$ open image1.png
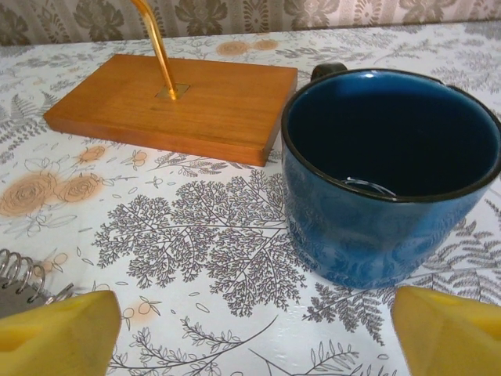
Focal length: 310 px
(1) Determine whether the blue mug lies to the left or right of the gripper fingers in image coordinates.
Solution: Right.
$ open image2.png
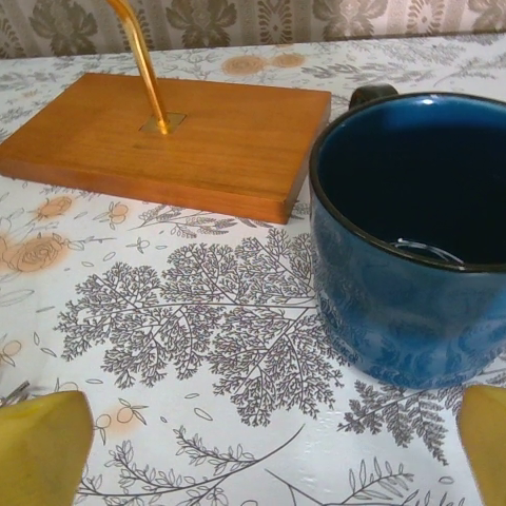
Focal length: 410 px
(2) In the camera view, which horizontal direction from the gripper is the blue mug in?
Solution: Right.
